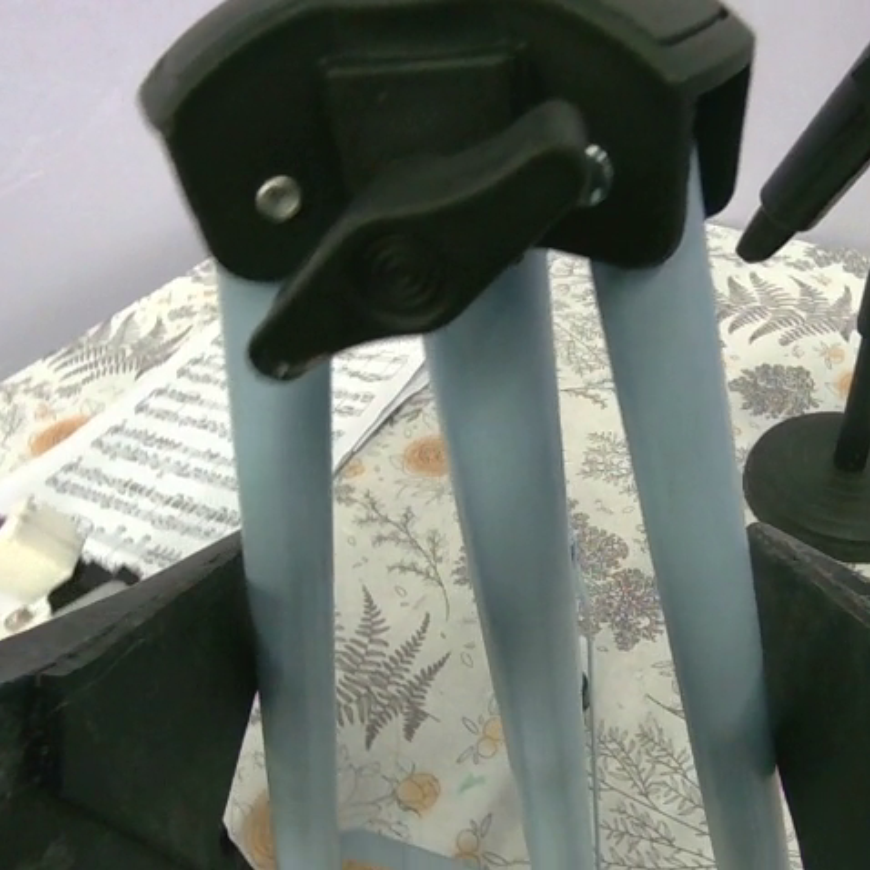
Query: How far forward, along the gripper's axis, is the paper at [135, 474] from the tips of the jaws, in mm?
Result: 239
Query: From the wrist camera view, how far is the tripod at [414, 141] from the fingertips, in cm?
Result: 8.4
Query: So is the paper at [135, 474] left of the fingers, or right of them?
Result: left
